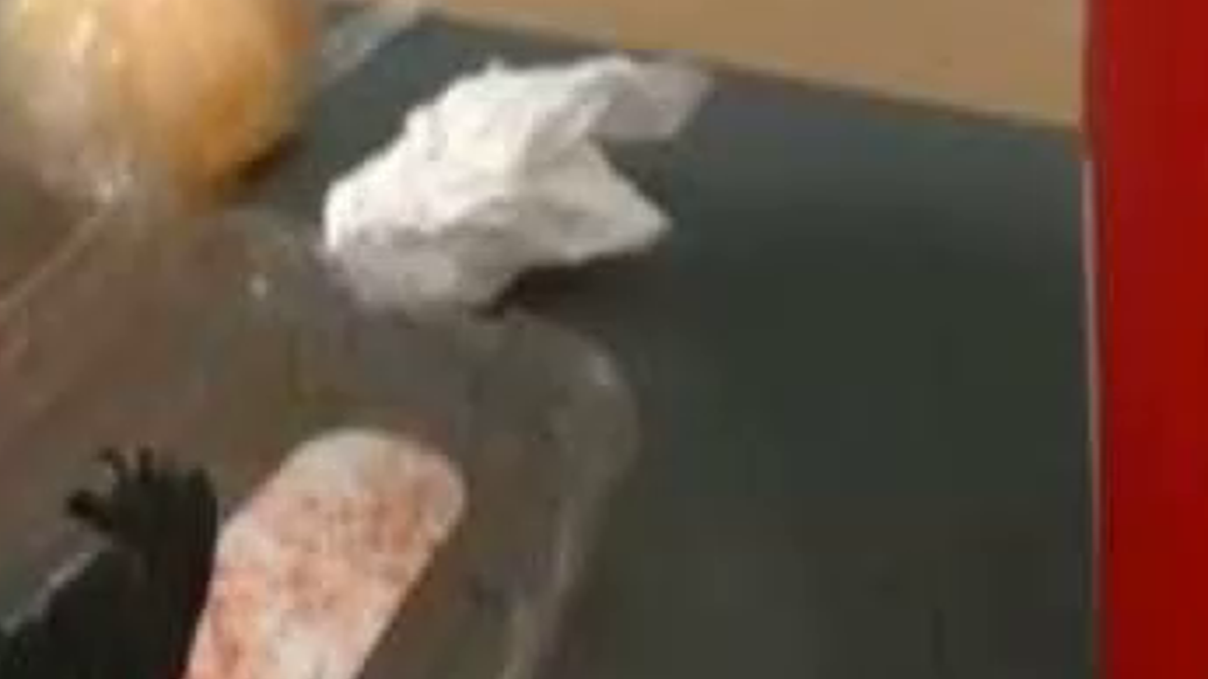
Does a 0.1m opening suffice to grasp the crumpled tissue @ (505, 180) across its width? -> yes
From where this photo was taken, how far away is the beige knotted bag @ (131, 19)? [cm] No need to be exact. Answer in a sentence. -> The camera is separated from the beige knotted bag @ (131, 19) by 42cm.
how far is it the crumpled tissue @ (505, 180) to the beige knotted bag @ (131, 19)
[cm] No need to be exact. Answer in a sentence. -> The straight-line distance between the crumpled tissue @ (505, 180) and the beige knotted bag @ (131, 19) is 10cm.
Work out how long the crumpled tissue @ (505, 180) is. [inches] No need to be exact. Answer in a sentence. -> In the real world, the longest dimension of the crumpled tissue @ (505, 180) is about 4in.
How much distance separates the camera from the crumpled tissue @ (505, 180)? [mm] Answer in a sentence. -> Looking through the camera, the crumpled tissue @ (505, 180) is about 405mm away.
